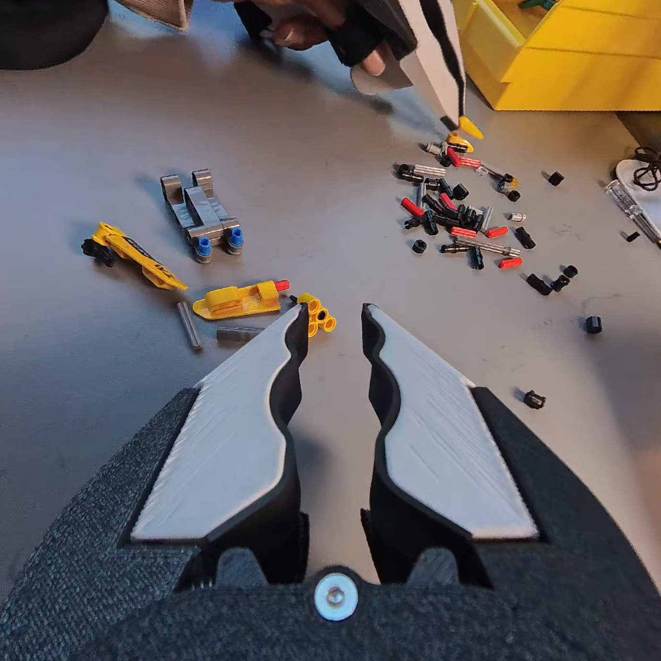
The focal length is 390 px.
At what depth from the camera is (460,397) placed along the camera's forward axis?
0.296 ft

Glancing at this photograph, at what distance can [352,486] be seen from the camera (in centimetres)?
15.6

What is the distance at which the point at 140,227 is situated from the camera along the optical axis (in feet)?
0.644

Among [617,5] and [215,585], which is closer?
[215,585]

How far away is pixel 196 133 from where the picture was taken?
0.238 meters

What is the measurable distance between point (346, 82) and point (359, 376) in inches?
9.42

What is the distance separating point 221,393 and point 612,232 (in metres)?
0.316

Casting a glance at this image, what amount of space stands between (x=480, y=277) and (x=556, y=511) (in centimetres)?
18.5

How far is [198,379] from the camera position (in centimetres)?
16.5

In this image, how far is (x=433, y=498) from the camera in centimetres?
6.7

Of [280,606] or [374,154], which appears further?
[374,154]

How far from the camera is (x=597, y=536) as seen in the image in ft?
0.197

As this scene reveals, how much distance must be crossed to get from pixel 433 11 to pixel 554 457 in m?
0.279

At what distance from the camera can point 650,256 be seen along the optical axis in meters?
0.279

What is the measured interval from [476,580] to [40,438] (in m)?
0.153

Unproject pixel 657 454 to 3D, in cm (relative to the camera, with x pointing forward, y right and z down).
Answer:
(19.5, 17.4, 6.7)

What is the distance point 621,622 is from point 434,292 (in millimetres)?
179

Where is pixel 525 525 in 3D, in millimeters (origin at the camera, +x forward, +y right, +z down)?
(62, 33, 33)

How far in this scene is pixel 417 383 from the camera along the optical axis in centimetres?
9.5

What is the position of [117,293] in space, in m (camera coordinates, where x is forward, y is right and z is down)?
(0.177, -0.095, -0.015)
